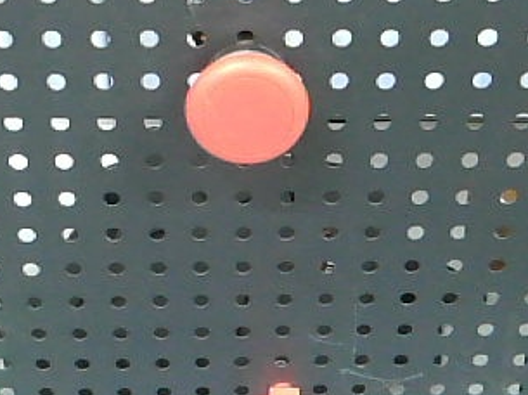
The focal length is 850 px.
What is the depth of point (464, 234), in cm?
31.5
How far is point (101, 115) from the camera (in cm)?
29.0
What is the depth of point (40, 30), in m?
0.276
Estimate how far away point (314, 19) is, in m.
0.274
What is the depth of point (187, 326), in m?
0.332
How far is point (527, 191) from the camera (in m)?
0.306
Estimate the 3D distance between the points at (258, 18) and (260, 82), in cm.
2.6
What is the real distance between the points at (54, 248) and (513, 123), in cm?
17.0
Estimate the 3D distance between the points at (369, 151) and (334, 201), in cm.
2.4
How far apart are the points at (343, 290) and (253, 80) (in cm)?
10.9
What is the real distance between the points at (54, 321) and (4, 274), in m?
0.028
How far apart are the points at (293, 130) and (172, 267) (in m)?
0.086
